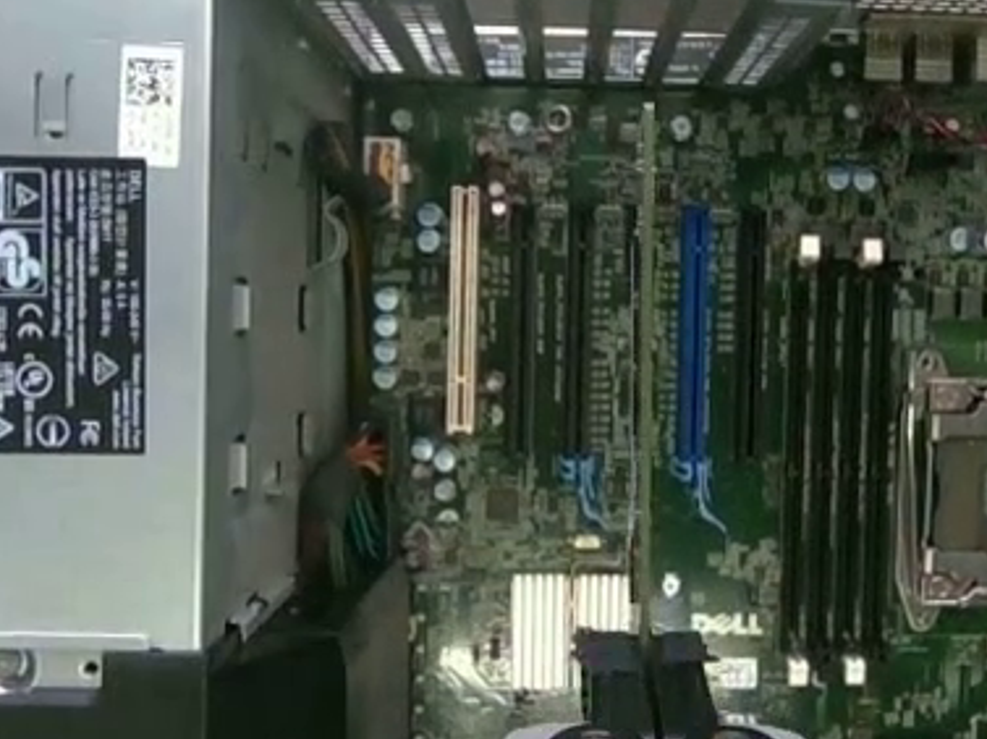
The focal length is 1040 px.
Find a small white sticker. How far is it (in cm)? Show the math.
Position in the image: (150, 69)
Opposite edges: (148, 163), (153, 45)
Size in the image = √((153 - 148)² + (163 - 45)²) = 118 px
Real size ≈ 2.5 cm
Distance = focal length · real size / size in the image = 1040 · 2.5 / 118 = 22.0 cm
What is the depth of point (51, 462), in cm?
22.2
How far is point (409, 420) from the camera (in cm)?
36.6
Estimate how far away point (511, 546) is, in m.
0.37
